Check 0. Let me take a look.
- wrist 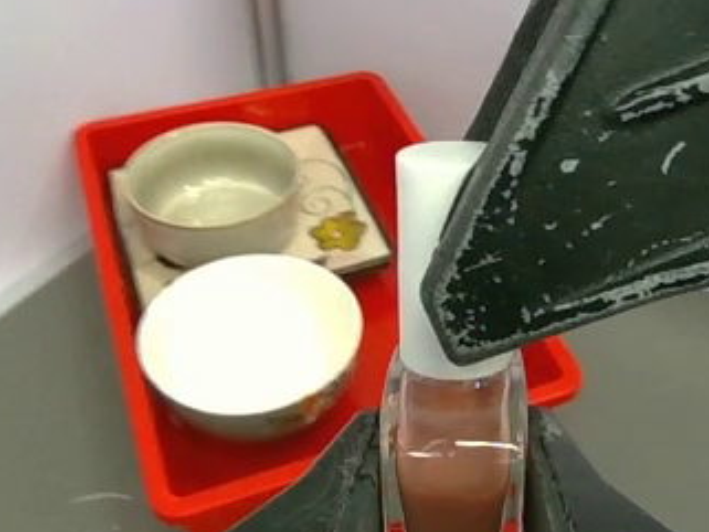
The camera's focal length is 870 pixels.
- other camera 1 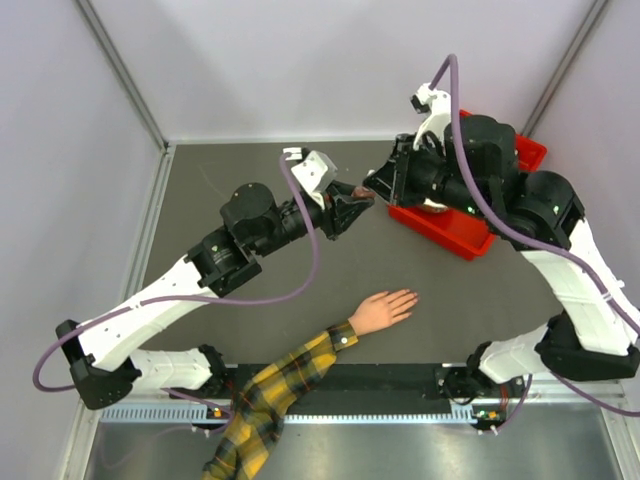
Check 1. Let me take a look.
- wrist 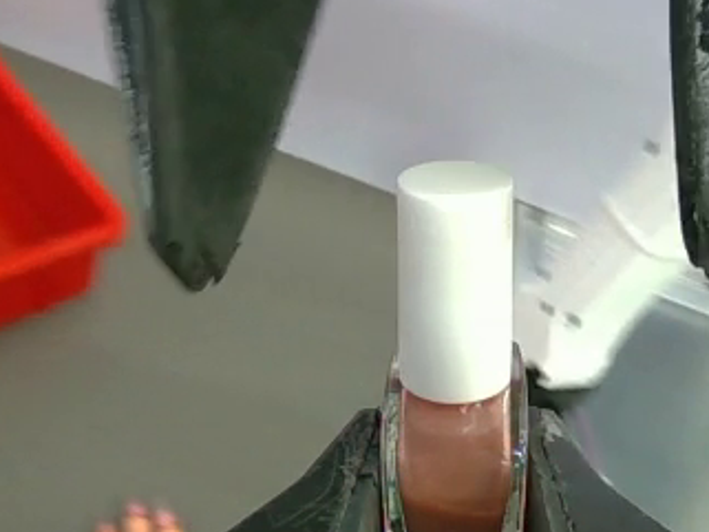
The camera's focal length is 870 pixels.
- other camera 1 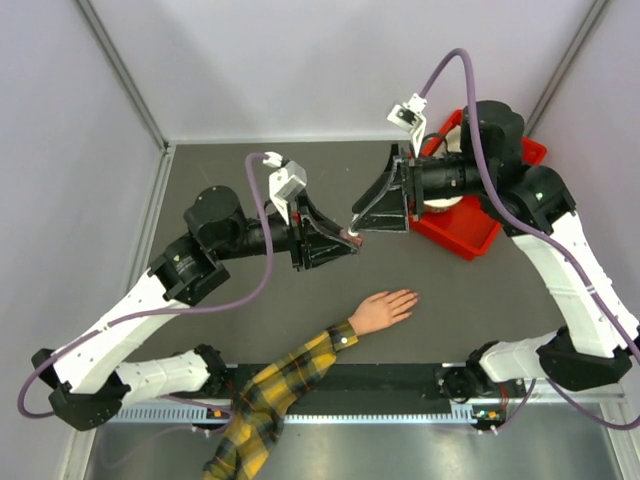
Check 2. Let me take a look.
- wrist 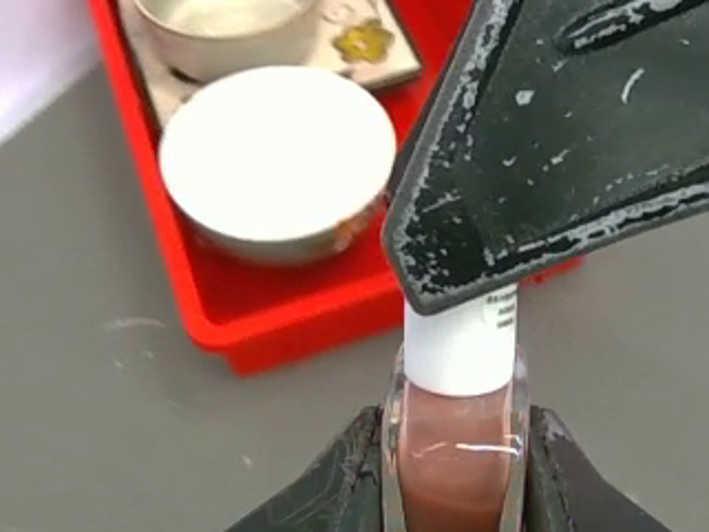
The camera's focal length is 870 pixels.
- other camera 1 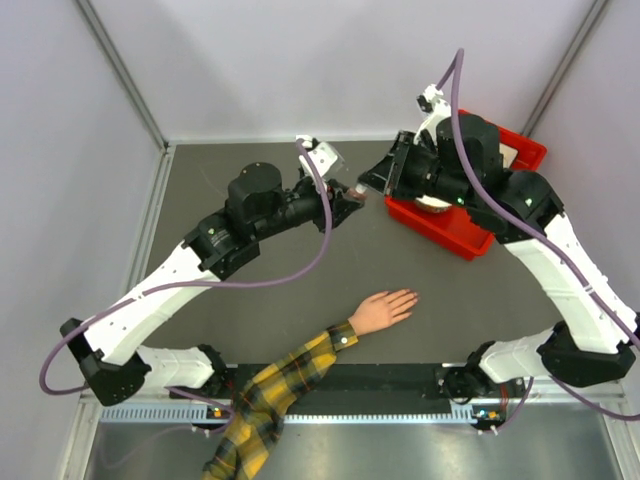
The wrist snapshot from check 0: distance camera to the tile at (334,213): 784 mm
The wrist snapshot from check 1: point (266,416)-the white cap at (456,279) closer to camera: the white cap at (456,279)
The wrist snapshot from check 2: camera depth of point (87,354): 601 mm
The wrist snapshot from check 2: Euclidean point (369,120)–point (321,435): 218 mm
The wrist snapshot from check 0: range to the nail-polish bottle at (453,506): 117 mm
